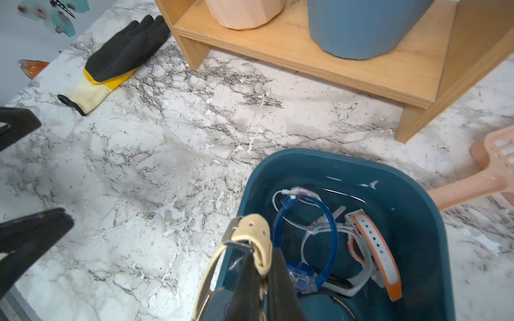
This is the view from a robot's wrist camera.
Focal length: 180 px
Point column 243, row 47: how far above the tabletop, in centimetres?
about 7.5cm
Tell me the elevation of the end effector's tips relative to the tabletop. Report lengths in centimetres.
about 12.8cm
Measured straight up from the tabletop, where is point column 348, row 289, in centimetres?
about 2.3cm
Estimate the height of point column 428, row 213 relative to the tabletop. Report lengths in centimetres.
about 6.5cm
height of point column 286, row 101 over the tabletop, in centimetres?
about 0.0cm
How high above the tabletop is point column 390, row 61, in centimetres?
about 7.6cm
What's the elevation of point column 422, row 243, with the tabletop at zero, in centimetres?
about 5.1cm
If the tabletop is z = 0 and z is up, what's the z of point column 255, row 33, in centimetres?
about 7.7cm
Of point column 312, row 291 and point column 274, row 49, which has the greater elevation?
point column 274, row 49
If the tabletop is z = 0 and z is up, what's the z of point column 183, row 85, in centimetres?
about 0.0cm
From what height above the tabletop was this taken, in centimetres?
about 23.4cm
